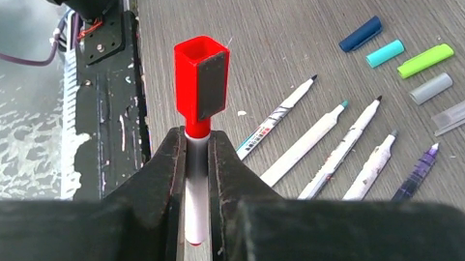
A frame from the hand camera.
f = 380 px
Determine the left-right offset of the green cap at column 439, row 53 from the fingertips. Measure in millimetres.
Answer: right 193 mm
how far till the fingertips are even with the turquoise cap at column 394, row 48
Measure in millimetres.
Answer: approx. 157 mm
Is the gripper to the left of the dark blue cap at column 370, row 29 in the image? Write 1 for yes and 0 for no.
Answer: 1
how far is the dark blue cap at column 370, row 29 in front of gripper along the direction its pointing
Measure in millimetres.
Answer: approx. 183 mm
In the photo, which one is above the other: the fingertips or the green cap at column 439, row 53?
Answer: the green cap at column 439, row 53
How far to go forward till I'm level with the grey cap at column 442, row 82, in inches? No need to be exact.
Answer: approx. 4 in
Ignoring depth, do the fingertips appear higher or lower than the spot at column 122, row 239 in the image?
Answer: higher
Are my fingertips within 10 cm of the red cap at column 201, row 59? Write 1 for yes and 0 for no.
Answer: 1
